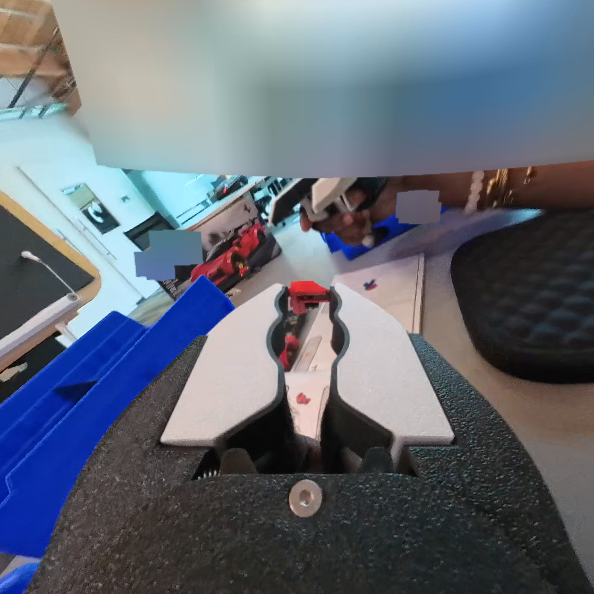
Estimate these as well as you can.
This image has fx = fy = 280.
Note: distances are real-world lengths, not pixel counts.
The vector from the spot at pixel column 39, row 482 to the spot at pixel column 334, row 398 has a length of 9.7 inches.
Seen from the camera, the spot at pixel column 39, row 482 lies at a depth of 7.7 inches.
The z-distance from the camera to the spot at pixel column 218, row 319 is 15.1 inches.
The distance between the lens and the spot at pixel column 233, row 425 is 2.6 inches.
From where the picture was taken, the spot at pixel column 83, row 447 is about 8.7 inches away.
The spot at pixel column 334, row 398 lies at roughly 2.8 inches from the camera.
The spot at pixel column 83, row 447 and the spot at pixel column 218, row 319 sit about 7.6 inches from each other.
